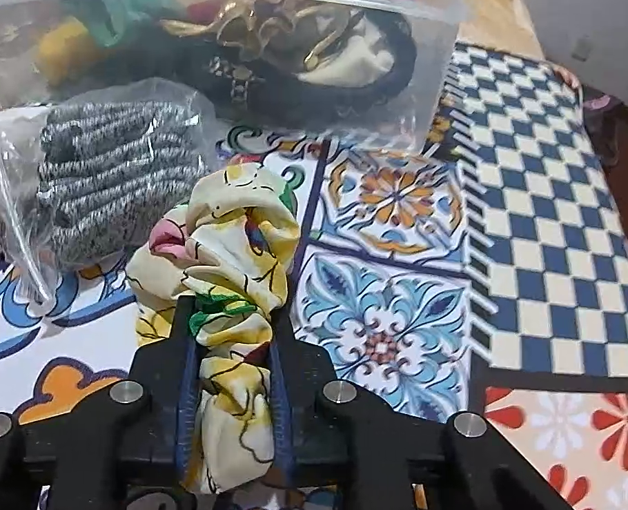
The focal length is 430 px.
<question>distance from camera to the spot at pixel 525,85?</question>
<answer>~24.8 centimeters</answer>
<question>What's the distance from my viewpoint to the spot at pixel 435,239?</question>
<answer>~16.8 centimeters</answer>
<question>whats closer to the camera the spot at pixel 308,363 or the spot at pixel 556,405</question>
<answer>The spot at pixel 308,363</answer>
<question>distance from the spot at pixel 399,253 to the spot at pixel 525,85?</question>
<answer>~18.0 centimeters</answer>
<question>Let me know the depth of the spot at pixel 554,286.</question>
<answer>~15.8 centimeters</answer>
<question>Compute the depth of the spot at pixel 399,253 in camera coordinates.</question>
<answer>~16.2 centimeters</answer>
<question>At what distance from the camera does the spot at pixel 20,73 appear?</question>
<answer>~18.1 centimeters</answer>
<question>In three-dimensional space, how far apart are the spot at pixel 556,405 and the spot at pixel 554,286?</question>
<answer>~5.1 centimeters</answer>
